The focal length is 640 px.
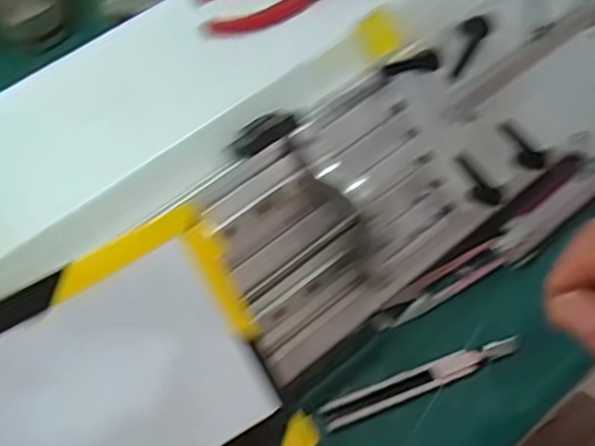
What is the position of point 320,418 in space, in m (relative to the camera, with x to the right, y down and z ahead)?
(0.015, 0.126, 0.418)

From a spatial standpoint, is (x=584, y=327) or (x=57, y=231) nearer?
(x=584, y=327)

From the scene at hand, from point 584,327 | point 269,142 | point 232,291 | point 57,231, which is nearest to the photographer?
point 584,327

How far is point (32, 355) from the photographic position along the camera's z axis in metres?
0.310

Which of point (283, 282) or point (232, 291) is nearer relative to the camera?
point (232, 291)

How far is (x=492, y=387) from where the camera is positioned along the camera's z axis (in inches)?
16.72

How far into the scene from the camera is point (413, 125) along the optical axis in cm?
42.5

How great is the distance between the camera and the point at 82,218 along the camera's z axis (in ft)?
1.402

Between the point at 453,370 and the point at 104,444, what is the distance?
22.7cm

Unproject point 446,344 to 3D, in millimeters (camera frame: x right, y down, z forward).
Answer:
(102, 83, 445)

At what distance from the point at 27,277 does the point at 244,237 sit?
146 mm

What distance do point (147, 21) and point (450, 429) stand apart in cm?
33.9

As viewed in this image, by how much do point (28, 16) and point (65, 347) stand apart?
1.317ft

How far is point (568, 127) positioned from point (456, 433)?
0.711ft

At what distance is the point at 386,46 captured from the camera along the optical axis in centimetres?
41.7

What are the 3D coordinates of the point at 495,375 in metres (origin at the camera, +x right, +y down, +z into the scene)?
(0.129, 0.100, 0.427)

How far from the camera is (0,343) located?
1.009ft

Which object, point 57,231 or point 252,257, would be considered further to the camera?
point 57,231

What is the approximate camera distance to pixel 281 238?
0.383 meters

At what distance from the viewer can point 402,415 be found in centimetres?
42.4

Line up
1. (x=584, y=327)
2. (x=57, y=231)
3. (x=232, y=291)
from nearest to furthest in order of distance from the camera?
(x=584, y=327) → (x=232, y=291) → (x=57, y=231)

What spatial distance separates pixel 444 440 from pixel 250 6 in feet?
1.039

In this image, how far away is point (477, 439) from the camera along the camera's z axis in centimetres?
41.6
